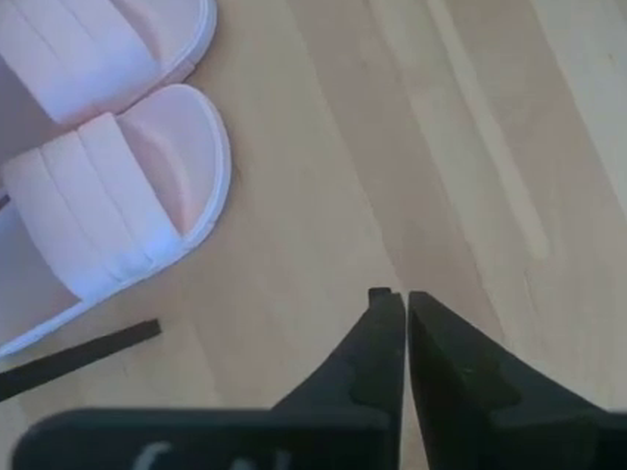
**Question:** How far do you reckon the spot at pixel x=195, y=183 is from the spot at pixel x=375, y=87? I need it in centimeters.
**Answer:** 13.3 cm.

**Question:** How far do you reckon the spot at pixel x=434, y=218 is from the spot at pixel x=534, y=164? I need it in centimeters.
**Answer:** 7.1 cm.

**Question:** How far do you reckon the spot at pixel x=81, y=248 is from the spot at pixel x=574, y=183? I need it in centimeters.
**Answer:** 30.1 cm.

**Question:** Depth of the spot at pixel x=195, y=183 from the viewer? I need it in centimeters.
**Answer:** 31.6 cm.

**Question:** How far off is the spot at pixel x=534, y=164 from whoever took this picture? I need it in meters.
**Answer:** 0.289 m.

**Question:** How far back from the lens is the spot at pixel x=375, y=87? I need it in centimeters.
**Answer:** 31.5 cm.

